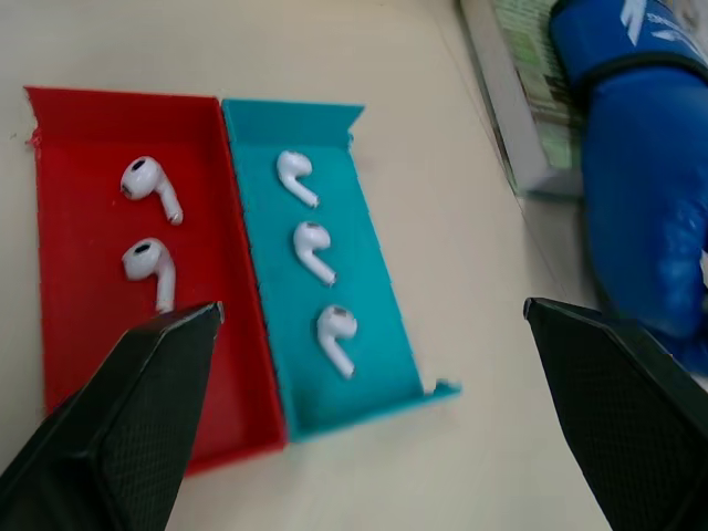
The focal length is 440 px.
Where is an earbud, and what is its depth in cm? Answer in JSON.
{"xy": [146, 259], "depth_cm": 17.9}
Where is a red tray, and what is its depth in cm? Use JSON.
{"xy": [90, 209], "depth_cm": 19.2}
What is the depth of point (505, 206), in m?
0.30
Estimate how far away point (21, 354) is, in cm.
16.5
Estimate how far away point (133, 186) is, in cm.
19.1
